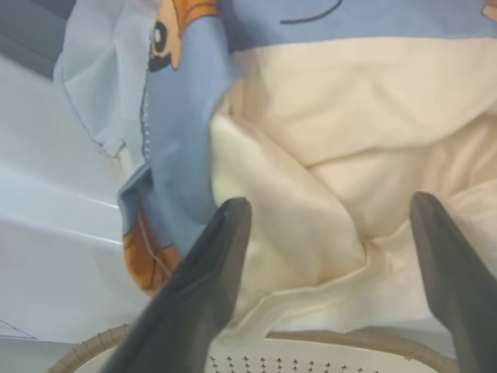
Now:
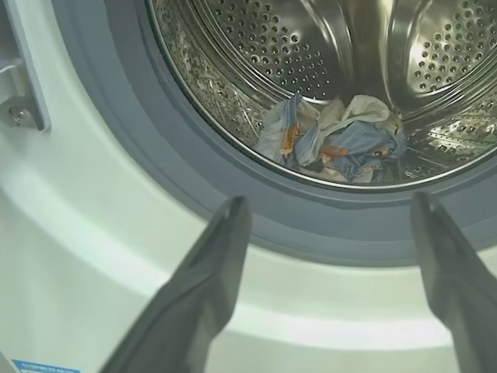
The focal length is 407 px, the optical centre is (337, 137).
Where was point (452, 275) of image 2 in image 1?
on the gripper
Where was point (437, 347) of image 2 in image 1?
hidden
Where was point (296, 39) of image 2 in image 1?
out of view
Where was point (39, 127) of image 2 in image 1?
out of view
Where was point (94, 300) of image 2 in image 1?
out of view
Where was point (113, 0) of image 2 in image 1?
out of view
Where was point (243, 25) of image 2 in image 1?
out of view
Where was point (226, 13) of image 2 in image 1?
out of view
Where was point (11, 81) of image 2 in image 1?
out of view
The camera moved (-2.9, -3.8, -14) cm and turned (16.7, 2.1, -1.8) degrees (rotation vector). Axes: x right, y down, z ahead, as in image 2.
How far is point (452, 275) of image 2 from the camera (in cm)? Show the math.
In image 1: it moves with the camera, so can't triangulate
Depth ≈ 8.0 cm
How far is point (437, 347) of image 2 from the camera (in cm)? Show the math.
In image 1: hidden, so can't triangulate
Depth ≈ 31.6 cm
